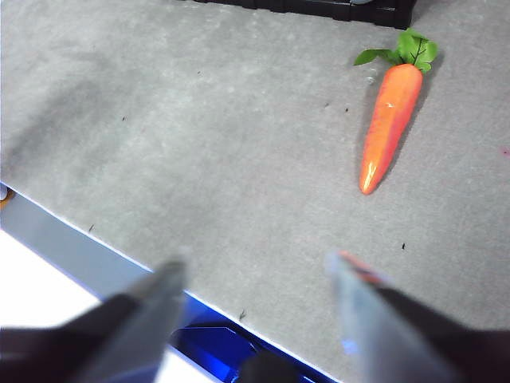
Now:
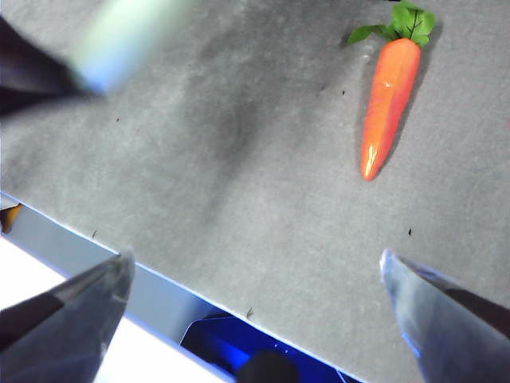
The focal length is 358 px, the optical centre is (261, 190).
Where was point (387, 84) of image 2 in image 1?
[390, 105]
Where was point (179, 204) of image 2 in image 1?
[179, 205]
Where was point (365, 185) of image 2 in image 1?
[363, 199]
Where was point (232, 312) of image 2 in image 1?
[225, 313]
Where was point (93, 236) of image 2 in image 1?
[90, 230]
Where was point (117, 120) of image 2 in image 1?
[123, 118]
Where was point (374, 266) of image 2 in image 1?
hidden
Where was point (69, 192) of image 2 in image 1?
[69, 185]
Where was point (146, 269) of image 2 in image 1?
[140, 266]
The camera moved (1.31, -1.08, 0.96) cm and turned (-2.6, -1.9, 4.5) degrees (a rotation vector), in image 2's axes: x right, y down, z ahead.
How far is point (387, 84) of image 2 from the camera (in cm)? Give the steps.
Match in image 1: (390, 105)
Lens distortion: small
Corrected for the turn = (390, 105) rotated by (2.6, 1.9, -4.5) degrees = (397, 76)
Parallax in x = 397 - 387 = 10 px
Pixels from centre = 397 - 261 = 136 px
Depth = (focal length · move right - pixels from centre · move ahead) / parallax = (358 · 1.31 - 136 · 0.96) / 10 = (468.98 - 130.56) / 10 = 338.42 / 10 = 33.8 cm
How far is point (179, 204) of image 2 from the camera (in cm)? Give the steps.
Match in image 1: (179, 205)
Lens distortion: small
Corrected for the turn = (179, 205) rotated by (2.6, 1.9, -4.5) degrees = (192, 195)
Parallax in x = 192 - 179 = 13 px
Pixels from centre = 192 - 261 = -69 px
Depth = (focal length · move right - pixels from centre · move ahead) / parallax = (358 · 1.31 - (-69) · 0.96) / 13 = (468.98 - (-66.24)) / 13 = 535.22 / 13 = 41.2 cm
